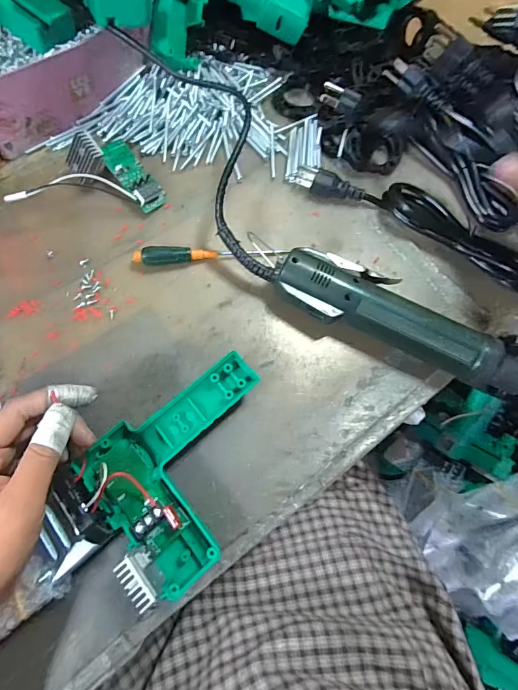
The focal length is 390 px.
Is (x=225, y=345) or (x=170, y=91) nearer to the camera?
(x=225, y=345)

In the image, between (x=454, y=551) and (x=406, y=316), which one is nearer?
(x=406, y=316)

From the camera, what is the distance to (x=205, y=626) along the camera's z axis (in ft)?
1.277

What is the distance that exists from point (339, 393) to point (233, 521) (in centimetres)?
13.3

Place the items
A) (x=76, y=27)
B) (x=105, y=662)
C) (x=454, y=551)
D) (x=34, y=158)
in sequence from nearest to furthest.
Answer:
(x=105, y=662), (x=76, y=27), (x=34, y=158), (x=454, y=551)

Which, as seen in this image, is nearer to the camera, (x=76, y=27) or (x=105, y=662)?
(x=105, y=662)

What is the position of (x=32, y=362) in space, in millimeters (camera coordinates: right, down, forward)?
(-198, 14, 318)

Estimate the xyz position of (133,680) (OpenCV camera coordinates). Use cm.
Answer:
(-12.5, 32.1, 38.8)

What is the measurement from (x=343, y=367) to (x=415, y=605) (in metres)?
0.250

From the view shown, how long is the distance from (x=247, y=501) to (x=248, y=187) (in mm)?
293

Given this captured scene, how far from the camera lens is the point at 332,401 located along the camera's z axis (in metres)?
0.343

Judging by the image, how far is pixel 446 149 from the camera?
0.411 meters

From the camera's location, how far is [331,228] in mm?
391

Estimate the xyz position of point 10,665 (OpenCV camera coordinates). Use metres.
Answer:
(-0.171, 0.216, 0.260)

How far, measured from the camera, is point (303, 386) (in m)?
0.344

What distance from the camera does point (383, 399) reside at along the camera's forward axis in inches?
13.69

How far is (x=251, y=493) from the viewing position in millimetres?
312

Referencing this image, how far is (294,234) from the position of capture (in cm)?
38.4

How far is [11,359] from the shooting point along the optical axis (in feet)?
1.040

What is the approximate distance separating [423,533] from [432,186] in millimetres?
780

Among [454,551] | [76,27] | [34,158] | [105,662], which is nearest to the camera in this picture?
[105,662]

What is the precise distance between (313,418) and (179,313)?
0.145 m

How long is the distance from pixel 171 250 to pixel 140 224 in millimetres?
51
